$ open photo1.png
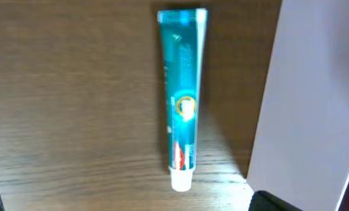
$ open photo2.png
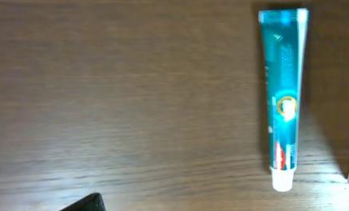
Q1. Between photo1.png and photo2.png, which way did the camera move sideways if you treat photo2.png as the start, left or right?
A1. right

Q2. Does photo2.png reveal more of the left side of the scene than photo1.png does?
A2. yes

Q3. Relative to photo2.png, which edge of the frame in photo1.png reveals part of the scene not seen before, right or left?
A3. right

